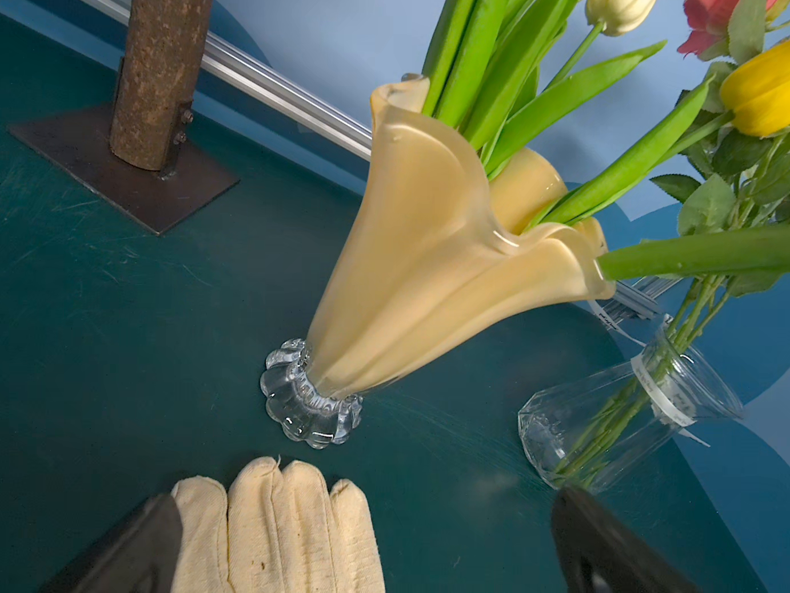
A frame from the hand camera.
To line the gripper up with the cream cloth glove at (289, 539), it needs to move 46 millimetres to the left.
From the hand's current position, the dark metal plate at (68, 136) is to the left.
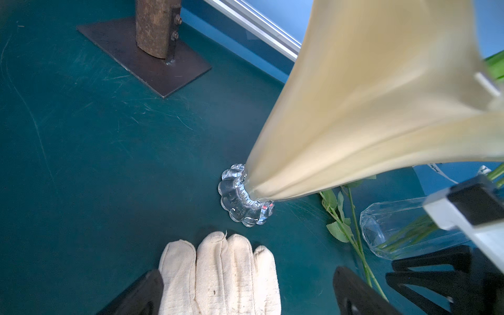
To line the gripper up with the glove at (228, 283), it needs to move 21 millimetres to the left.
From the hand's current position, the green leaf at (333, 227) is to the right.
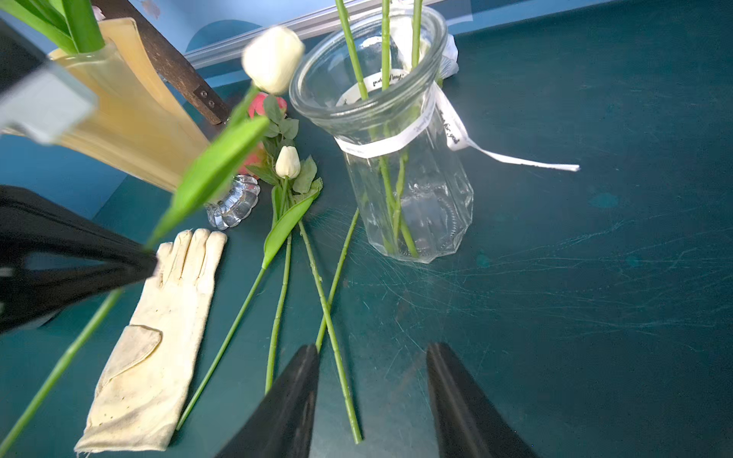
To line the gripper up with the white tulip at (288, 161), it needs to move 114 millimetres to the left.
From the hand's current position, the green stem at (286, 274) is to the left.
